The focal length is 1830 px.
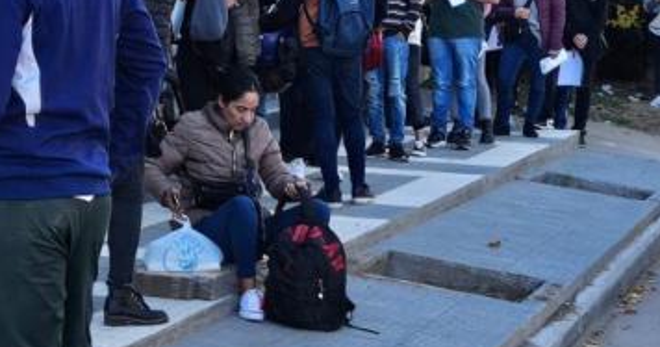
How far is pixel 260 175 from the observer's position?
869 cm

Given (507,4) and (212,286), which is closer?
(212,286)

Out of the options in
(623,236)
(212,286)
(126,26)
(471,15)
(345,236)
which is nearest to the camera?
(126,26)

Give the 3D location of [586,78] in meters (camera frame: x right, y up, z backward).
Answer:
(2.43, 0.90, -17.57)

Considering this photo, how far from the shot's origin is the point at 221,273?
8.53 metres

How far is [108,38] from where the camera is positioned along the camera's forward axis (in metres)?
4.54

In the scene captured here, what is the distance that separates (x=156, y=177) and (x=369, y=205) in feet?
11.2

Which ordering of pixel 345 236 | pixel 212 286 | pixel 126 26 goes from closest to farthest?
1. pixel 126 26
2. pixel 212 286
3. pixel 345 236

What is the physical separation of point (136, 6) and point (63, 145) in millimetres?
860

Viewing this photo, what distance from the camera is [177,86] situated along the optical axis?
9629 mm

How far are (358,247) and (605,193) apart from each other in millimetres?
5171

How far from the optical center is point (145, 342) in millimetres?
7479

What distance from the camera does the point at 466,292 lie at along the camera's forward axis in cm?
1031

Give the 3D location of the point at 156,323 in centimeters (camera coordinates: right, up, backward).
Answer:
(-73, -64, -775)

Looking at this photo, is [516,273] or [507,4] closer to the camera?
[516,273]

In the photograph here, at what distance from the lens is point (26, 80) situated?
14.2 feet

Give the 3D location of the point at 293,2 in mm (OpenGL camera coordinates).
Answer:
(-218, 1025, -11049)

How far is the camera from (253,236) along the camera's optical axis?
8411 mm

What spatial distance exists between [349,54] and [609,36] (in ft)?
48.2

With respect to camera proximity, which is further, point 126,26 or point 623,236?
point 623,236

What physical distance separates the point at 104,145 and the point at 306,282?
11.9 ft

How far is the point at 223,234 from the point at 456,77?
23.3 feet

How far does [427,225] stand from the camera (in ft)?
38.1
